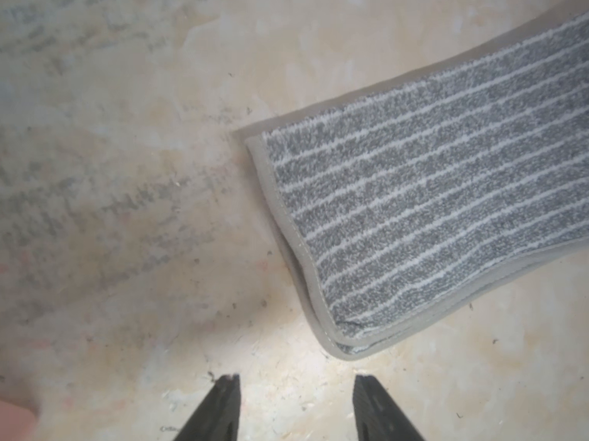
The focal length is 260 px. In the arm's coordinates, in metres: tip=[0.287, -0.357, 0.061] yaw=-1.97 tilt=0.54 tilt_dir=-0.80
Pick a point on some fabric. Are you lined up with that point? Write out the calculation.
Fabric: at (490, 163)
Where the gripper would land: (266, 331)
Error right in the image ≈ 0.137 m
Error up in the image ≈ 0.088 m
Image right, in the arm's axes = (cos(yaw), sin(yaw)) = (cos(-1.97), sin(-1.97)) = (-0.389, -0.921)
Image up, in the arm's axes = (-sin(yaw), cos(yaw)) = (0.921, -0.389)
Move = error right × image right + error up × image up = 0.137 × (-0.389, -0.921) + 0.088 × (0.921, -0.389) = (0.028, -0.160) m
Target = tip + move = (0.287, -0.357) + (0.028, -0.160) = (0.315, -0.517) m
Length of the move = √(0.028² + (-0.160)²) = 0.162 m
Lined up (within 0.02 m)? 0.162 ≥ 0.02, so no
